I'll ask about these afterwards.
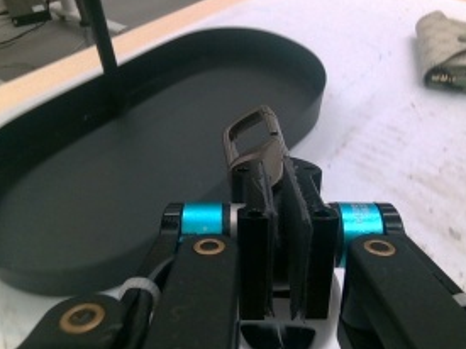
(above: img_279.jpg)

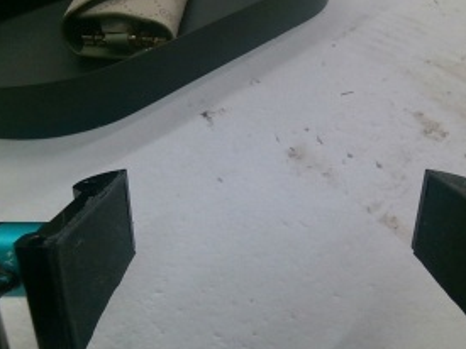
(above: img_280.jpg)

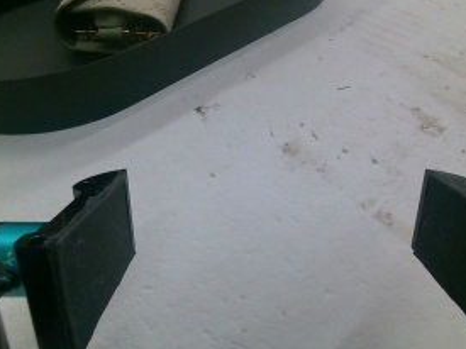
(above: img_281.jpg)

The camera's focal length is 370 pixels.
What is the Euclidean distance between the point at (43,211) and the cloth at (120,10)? approx. 4.6 inches
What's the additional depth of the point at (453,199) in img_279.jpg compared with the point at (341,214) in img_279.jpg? approx. 6.5 inches
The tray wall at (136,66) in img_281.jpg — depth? approx. 7.0 inches
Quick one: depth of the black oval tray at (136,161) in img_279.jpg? approx. 10.7 inches
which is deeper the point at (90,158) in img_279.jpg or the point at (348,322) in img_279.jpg the point at (90,158) in img_279.jpg
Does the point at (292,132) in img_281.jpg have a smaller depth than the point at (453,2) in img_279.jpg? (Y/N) Y
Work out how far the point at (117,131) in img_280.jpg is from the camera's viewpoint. approx. 7.1 inches
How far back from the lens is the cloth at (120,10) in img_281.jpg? approx. 7.9 inches
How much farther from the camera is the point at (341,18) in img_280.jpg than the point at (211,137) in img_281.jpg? 3.9 inches
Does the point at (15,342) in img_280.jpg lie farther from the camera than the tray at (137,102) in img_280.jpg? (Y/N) N
